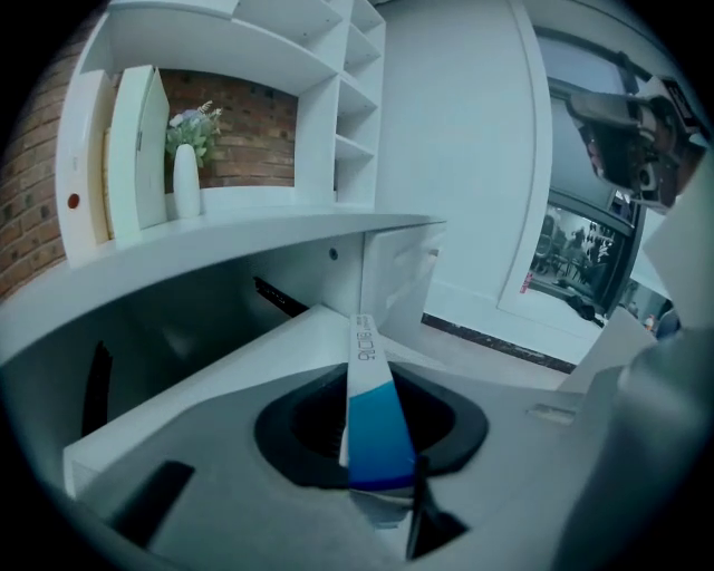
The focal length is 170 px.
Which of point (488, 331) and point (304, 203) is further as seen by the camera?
point (488, 331)

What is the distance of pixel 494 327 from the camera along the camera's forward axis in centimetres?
88.9

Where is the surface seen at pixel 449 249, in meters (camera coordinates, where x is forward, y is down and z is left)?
(0.911, -0.205, -0.521)

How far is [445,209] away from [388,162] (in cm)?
45.2

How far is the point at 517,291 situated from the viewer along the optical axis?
0.760 m

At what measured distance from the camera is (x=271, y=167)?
0.586 meters

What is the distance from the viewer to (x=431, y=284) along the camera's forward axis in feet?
3.413

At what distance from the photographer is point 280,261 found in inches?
10.60

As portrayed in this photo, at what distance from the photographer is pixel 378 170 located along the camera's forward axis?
950mm

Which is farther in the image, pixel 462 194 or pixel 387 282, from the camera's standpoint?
pixel 462 194

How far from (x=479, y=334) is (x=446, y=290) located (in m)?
0.371

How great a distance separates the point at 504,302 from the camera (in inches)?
32.15

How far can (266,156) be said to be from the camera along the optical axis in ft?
1.789

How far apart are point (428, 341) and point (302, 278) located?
0.993 m

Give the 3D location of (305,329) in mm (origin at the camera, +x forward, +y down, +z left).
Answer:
(184, 52, 63)

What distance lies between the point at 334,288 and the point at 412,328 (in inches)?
33.71

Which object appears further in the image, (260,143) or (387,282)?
(260,143)

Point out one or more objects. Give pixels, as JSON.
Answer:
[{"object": "strip", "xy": [368, 421]}]
